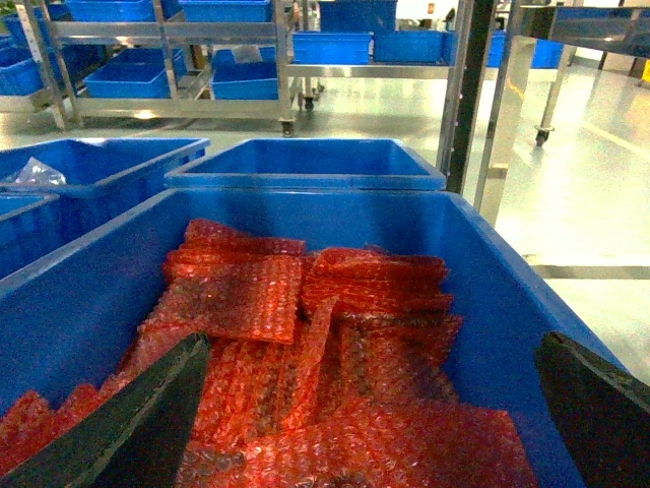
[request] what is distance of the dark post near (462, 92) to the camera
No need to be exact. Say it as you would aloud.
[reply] Sixty-nine centimetres.
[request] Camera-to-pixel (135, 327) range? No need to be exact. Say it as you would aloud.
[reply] Thirty-eight centimetres.
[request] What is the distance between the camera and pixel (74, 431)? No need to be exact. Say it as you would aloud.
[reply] Seven centimetres.
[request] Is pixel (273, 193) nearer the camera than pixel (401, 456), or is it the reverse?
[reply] Pixel (401, 456).
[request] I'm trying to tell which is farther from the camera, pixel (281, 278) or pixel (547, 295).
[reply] Pixel (281, 278).
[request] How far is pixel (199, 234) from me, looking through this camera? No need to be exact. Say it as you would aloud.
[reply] Forty-six centimetres.
